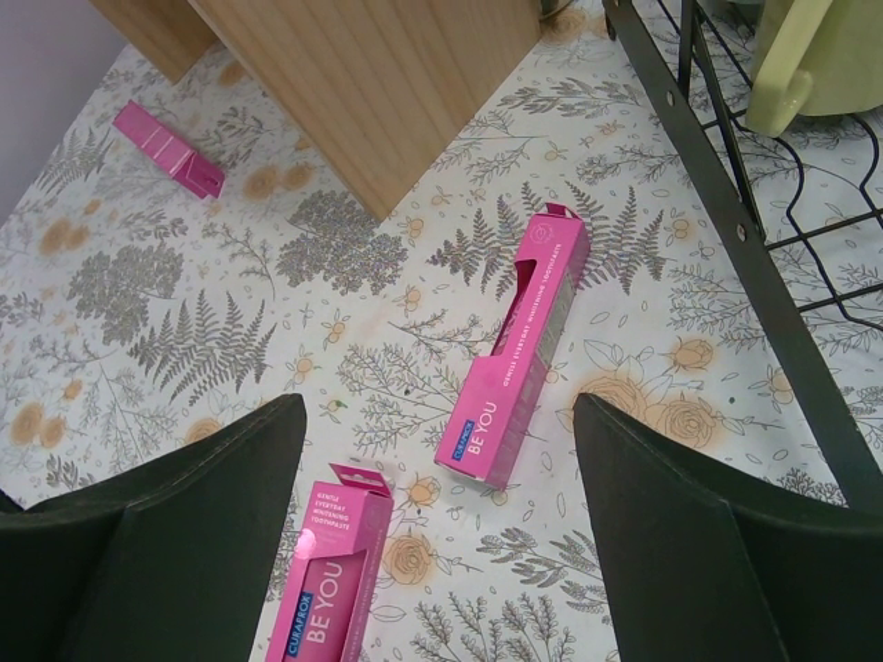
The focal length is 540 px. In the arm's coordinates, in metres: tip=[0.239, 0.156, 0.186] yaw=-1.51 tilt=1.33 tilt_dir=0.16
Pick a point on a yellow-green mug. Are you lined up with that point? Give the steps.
Yellow-green mug: at (817, 65)
Going straight down, the gripper lands at: (558, 499)
Offset right in the picture ≈ 0.158 m
Offset up in the picture ≈ 0.188 m
Picture right, in the arm's axes = (cos(yaw), sin(yaw)) = (cos(-1.51), sin(-1.51)) = (0.061, -0.998)
Picture up, in the arm's axes = (-sin(yaw), cos(yaw)) = (0.998, 0.061)
Move = offset right × picture right + offset up × picture up = 0.158 × (0.061, -0.998) + 0.188 × (0.998, 0.061) = (0.197, -0.146) m
New position = tip + move = (0.239, 0.156) + (0.197, -0.146) = (0.436, 0.010) m
Length of the move = √(0.197² + (-0.146)²) = 0.245 m
Lined up (within 0.02 m)? 0.245 ≥ 0.02, so no
